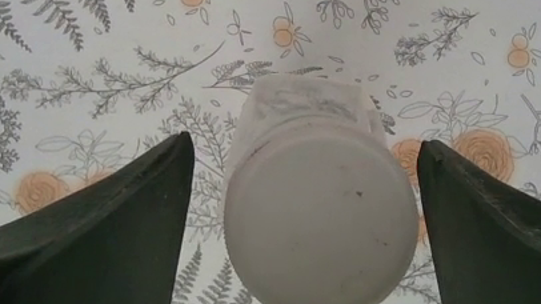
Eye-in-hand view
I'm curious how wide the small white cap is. Close to 45 mm.
